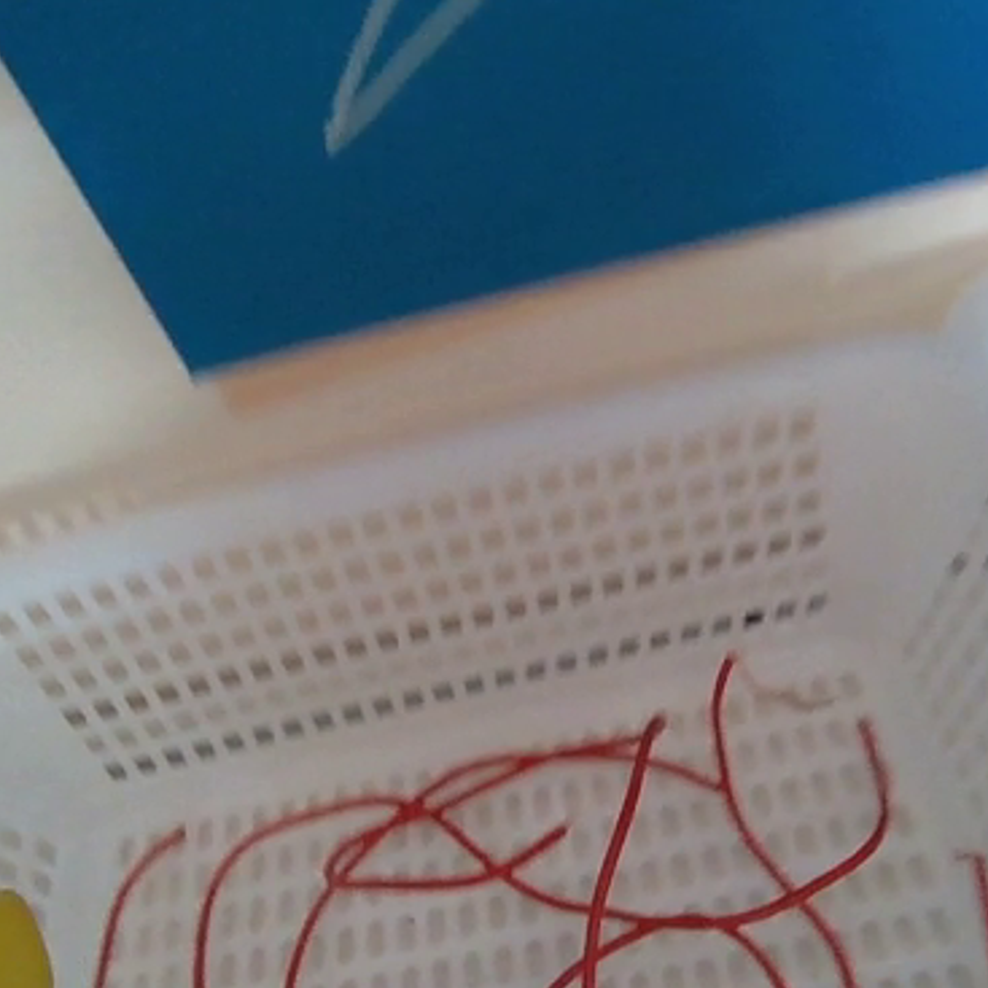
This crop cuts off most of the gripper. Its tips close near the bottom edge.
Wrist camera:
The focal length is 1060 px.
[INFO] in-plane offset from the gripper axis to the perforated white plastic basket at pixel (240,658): 10.2 centimetres to the left, 10.3 centimetres down
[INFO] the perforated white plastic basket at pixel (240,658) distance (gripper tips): 26.0 centimetres
